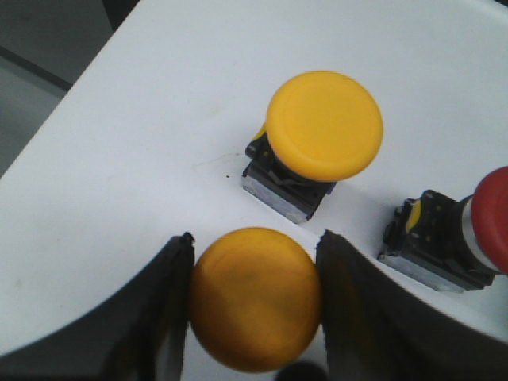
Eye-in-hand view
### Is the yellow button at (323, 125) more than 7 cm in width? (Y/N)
N.

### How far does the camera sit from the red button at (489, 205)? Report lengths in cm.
Roughly 12.3 cm.

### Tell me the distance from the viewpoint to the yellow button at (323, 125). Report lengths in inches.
Roughly 4.9 in.

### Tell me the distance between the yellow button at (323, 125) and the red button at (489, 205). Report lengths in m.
Roughly 0.057 m.

